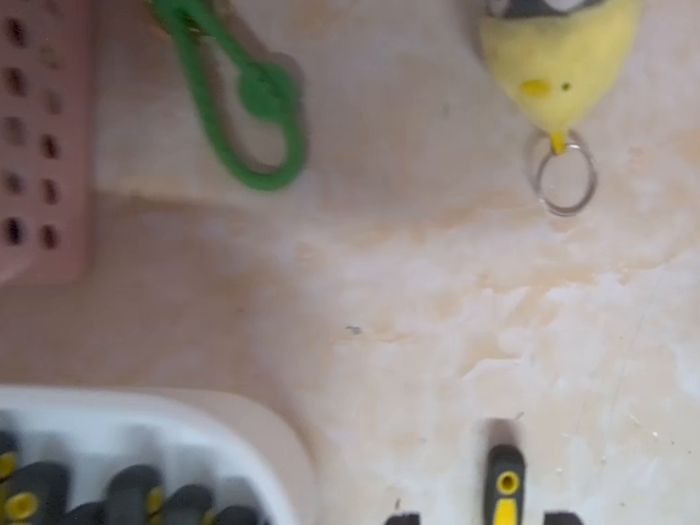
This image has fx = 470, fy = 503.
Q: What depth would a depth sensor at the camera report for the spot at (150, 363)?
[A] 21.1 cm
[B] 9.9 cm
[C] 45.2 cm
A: A
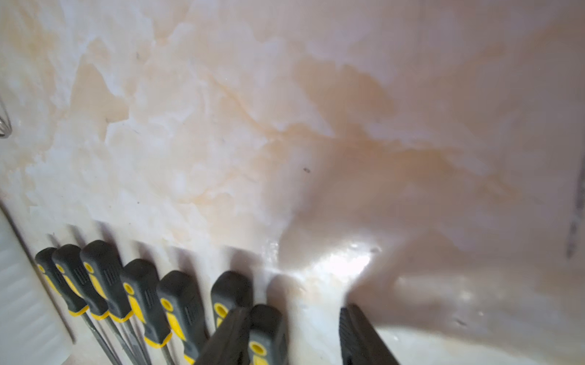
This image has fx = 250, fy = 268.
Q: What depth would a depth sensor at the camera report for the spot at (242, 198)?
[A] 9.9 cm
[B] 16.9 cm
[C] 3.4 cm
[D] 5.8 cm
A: A
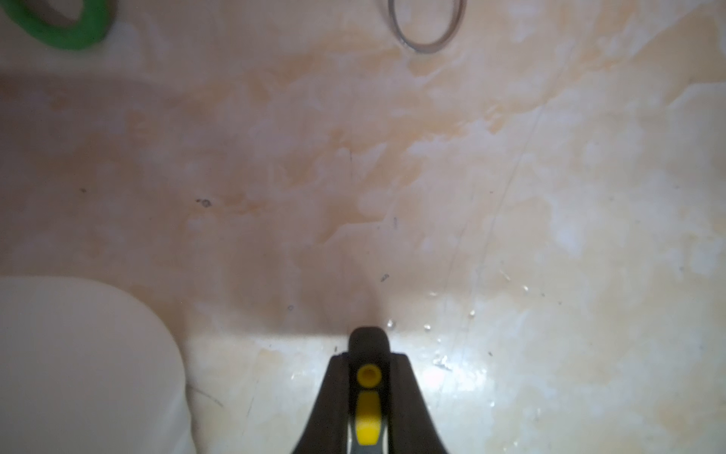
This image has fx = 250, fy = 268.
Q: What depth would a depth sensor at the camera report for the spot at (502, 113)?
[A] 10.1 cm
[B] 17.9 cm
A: A
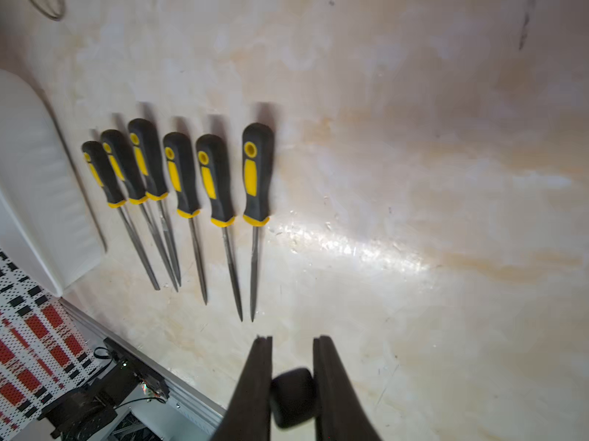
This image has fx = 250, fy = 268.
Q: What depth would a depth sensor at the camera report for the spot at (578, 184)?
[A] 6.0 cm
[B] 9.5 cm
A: B
